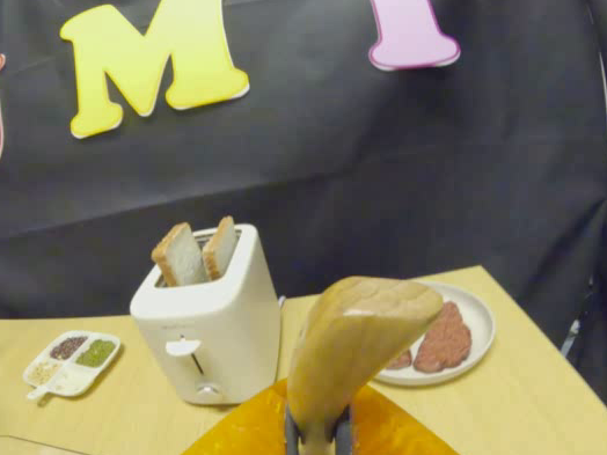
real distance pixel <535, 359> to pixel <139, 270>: 68.6 centimeters
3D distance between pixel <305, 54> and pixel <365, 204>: 32.2 centimeters
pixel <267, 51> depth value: 58.9 centimeters
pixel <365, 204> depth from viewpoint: 66.1 centimeters
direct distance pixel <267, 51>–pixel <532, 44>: 53.5 centimeters
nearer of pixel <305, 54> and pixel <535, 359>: pixel <535, 359>
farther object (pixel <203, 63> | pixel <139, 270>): pixel <139, 270>
